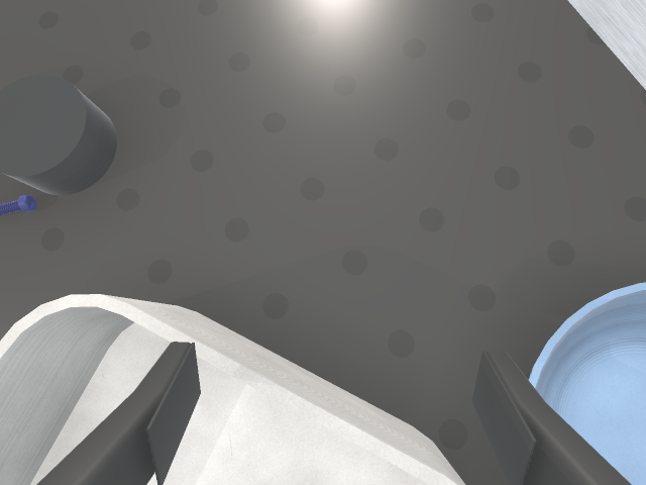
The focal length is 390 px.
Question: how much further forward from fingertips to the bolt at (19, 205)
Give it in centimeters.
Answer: 10.9 cm.

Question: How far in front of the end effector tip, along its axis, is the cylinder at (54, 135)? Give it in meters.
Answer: 0.110 m.

